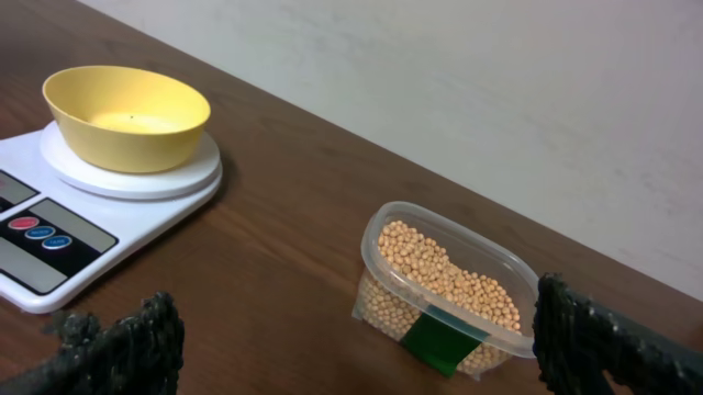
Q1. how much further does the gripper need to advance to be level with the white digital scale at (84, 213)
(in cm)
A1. 15.9 cm

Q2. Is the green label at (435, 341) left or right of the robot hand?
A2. Right

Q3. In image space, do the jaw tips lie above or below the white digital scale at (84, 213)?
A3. Below

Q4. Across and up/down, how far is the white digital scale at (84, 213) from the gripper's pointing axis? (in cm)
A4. 19.7 cm to the left / 4.9 cm down

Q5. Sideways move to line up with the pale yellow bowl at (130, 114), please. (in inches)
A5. 8.3 in to the left

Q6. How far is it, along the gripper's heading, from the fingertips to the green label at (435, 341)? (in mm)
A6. 126 mm

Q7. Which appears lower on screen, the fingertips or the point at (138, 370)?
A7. The point at (138, 370)

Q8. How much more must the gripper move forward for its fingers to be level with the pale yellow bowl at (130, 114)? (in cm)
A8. 26.6 cm

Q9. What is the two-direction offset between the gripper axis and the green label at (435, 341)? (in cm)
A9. 6.5 cm to the right / 14.0 cm down

